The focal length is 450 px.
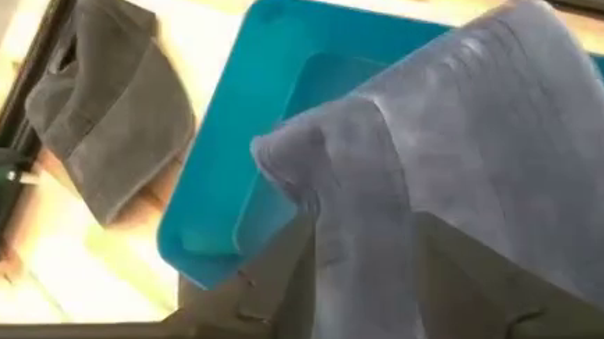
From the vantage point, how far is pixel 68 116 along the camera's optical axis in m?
0.42

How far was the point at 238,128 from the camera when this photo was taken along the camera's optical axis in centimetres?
32.0

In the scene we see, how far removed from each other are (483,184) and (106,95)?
0.35 m

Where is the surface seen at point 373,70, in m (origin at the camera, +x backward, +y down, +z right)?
(-0.314, -0.070, 0.051)

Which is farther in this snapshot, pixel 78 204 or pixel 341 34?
pixel 78 204

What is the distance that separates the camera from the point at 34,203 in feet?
1.67

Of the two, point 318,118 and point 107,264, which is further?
point 107,264

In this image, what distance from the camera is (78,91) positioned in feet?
1.36

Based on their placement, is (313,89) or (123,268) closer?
(313,89)

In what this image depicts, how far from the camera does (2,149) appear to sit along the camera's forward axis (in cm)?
51.4

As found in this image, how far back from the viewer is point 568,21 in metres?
0.25

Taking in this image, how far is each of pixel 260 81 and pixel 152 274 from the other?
19.7cm

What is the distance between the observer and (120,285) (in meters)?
0.41

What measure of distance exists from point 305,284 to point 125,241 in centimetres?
37.5

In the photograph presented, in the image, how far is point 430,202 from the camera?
0.17m

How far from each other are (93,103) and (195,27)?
11.5cm

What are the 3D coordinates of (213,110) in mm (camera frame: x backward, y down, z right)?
(-297, -39, -57)

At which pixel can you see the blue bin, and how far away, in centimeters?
[216, 214], 32.4 centimeters
